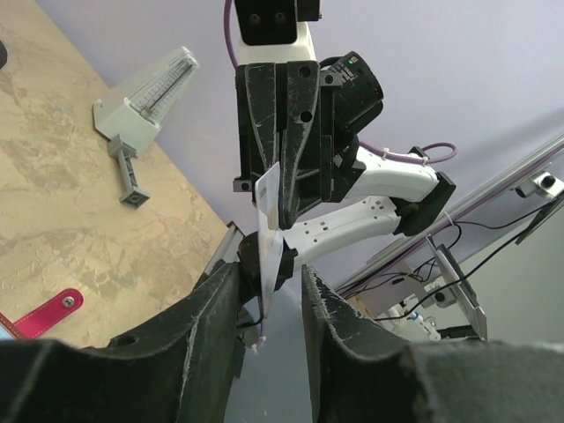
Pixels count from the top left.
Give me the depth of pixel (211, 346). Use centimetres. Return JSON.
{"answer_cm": 8.9}
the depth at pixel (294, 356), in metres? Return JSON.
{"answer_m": 0.667}
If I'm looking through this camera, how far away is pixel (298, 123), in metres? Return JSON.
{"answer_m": 0.225}
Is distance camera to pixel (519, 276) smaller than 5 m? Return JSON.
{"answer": true}
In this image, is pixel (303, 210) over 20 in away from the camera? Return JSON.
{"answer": false}
